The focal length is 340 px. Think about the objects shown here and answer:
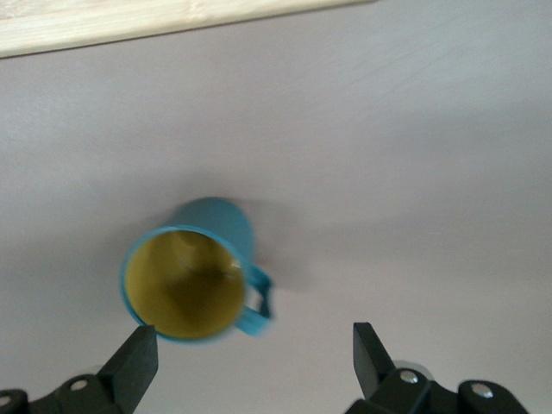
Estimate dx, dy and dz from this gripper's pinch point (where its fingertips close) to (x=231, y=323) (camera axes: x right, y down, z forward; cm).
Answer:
(-2.1, 1.9, 6.4)

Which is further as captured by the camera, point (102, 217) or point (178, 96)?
point (102, 217)

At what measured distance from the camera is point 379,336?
0.978 feet

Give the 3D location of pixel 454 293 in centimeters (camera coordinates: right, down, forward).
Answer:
(15.7, 7.6, 29.5)

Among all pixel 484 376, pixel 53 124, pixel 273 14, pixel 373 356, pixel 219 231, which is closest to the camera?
pixel 373 356

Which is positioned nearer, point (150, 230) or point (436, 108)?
point (436, 108)

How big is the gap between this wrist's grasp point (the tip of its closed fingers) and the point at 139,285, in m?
0.108

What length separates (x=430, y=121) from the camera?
26.3 cm

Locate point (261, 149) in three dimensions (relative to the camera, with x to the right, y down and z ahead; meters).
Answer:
(-0.013, -0.047, 0.270)

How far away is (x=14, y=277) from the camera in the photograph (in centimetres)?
30.0

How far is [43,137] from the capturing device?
27.0cm

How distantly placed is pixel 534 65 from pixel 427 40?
8.4cm

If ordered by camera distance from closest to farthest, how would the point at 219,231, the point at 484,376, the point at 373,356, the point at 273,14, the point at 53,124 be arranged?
1. the point at 373,356
2. the point at 219,231
3. the point at 273,14
4. the point at 53,124
5. the point at 484,376

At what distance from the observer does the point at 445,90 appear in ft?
0.843

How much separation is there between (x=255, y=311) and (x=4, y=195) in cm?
23.5

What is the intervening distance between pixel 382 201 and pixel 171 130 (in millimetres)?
183

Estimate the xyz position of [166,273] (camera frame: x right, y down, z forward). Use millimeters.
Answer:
(-89, 52, 266)

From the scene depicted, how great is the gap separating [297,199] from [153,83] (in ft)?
0.479

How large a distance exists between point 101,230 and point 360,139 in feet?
0.767

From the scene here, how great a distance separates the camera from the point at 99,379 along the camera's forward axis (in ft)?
0.365

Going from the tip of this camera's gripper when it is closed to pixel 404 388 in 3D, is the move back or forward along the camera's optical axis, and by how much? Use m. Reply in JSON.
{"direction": "back", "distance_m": 0.065}

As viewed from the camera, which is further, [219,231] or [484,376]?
[484,376]

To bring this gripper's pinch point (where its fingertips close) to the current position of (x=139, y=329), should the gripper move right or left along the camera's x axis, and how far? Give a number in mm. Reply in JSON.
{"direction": "left", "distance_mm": 49}

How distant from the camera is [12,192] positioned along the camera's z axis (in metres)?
0.281

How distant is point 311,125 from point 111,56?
16.3 centimetres

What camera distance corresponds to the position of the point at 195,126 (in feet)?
0.876

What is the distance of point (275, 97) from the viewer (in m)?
0.260
